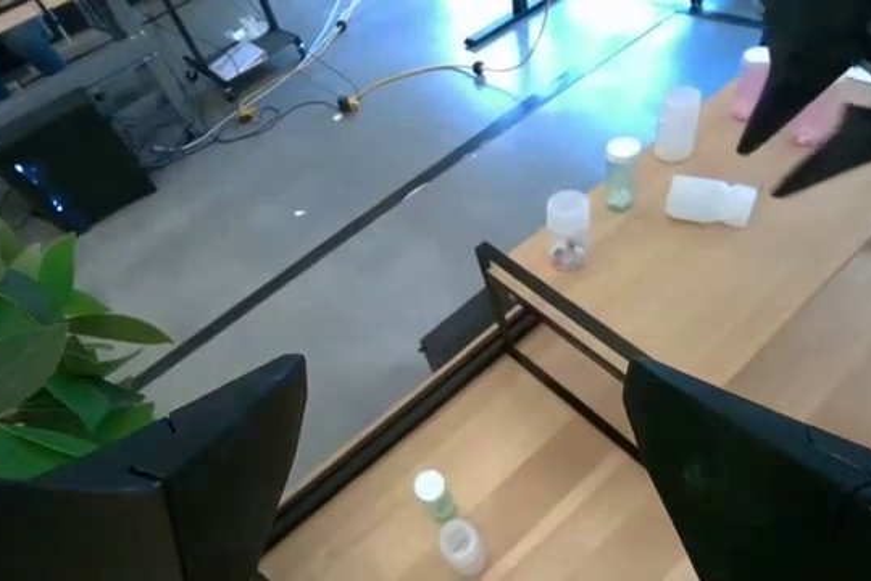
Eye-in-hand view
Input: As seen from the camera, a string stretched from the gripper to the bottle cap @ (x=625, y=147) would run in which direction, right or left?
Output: right
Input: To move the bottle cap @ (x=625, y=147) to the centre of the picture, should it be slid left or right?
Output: left
